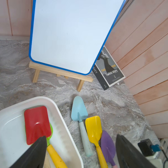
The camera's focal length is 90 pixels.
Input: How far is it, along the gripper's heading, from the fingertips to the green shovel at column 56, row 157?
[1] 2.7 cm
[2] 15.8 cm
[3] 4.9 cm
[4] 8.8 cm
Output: [4] 8.8 cm
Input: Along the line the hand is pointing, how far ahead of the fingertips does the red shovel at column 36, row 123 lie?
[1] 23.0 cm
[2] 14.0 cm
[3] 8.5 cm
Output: [2] 14.0 cm
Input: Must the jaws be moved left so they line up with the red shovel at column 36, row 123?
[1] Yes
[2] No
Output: [1] Yes
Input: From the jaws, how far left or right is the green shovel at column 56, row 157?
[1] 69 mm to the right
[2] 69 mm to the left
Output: [2] 69 mm to the left
